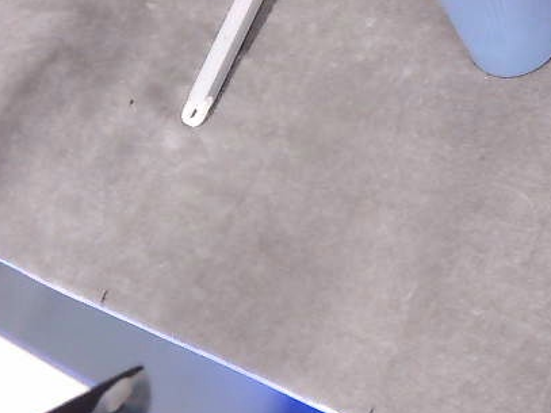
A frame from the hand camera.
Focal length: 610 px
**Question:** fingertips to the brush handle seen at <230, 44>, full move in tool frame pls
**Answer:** It's 3.8 inches left, 2.4 inches up and 13.8 inches forward in the gripper's frame.

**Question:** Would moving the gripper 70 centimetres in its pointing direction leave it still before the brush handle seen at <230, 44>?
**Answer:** No

